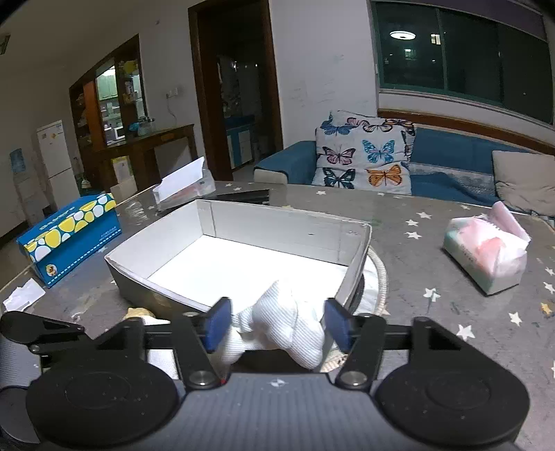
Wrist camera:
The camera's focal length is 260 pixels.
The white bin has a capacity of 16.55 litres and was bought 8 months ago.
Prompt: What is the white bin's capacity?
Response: The white bin's capacity is 16.55 litres.

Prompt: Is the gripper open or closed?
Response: The gripper is open, with its two black fingers apart.

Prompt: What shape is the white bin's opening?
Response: The white bin's opening is rectangular.

Prompt: Is the spot located at (183, 183) less than 0.4 m out from the lens? True or false?
Response: False.

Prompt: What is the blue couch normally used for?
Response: It is normally used for sitting or lounging on.

Prompt: From the camera's point of view, is the spot at (102, 67) or the butterfly cushion located at (364, 152) farther away?
Response: The spot at (102, 67).

